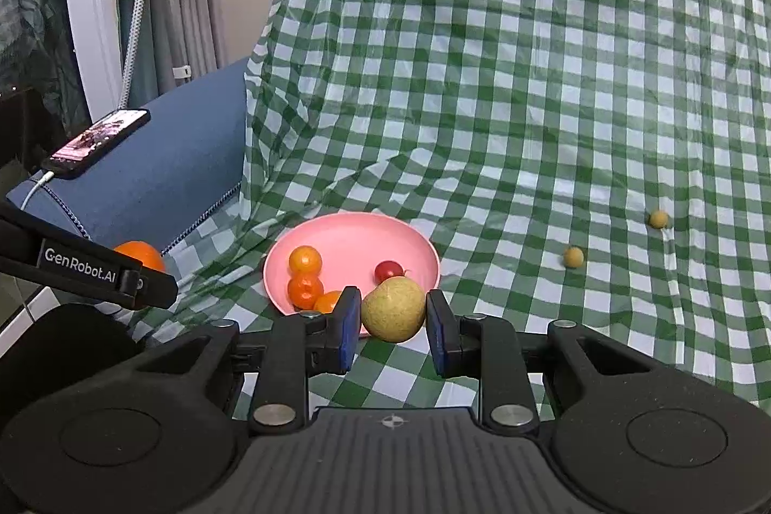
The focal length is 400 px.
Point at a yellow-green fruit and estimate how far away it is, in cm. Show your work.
Position in the image: (393, 308)
Endpoints: (370, 333), (420, 288)
Size in pixels = √((420 − 370)² + (333 − 288)²) = 67 px
Real size ≈ 2.4 cm
Depth = focal length × real size ÷ size in pixels = 400 × 2.4 ÷ 67 = 14.3 cm
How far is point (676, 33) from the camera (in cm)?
57.0
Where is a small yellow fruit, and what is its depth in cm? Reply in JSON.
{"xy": [573, 257], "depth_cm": 46.4}
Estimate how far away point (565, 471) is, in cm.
4.2
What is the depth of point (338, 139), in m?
0.692
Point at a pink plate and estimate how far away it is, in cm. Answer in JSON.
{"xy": [351, 242], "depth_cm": 50.5}
